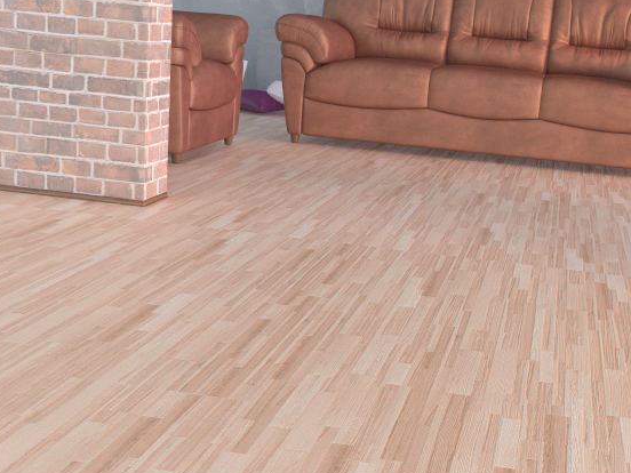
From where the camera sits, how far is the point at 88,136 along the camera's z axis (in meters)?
3.46

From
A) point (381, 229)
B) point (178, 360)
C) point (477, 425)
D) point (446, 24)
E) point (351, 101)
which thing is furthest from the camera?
point (446, 24)

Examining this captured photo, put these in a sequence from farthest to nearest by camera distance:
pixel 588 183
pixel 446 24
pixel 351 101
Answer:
pixel 446 24, pixel 351 101, pixel 588 183

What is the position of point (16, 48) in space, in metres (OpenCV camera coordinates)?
(-0.98, -0.62, 3.46)

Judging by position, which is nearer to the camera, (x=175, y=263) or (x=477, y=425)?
(x=477, y=425)

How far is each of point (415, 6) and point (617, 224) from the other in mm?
2409

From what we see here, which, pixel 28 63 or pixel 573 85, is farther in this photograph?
pixel 573 85

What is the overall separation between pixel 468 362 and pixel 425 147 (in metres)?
3.48

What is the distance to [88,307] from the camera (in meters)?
2.33

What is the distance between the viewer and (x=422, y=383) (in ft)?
6.45

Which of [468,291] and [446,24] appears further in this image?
[446,24]

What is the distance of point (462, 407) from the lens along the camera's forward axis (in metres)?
1.85

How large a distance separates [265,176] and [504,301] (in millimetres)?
1826

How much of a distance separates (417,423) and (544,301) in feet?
3.09

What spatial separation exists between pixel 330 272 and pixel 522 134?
2.50m

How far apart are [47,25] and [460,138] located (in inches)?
90.5

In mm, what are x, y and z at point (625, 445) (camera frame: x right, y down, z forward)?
(539, 363, 1720)

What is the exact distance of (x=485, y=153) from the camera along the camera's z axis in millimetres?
5056

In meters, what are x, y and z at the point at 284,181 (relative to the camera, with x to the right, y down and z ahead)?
(-0.12, -0.22, 4.14)

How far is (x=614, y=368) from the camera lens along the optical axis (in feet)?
6.92

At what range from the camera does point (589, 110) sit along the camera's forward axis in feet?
15.9

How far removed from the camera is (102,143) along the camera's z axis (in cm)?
345

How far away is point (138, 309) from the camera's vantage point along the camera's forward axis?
234 centimetres
